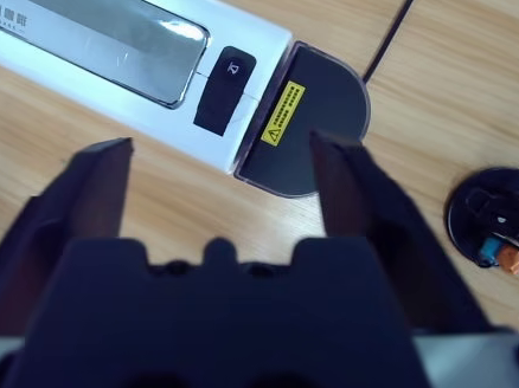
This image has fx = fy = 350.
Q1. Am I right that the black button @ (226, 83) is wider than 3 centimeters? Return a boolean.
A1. false

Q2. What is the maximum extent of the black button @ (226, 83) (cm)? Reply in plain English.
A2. Measured end to end, the black button @ (226, 83) is approximately 4.7 centimeters.

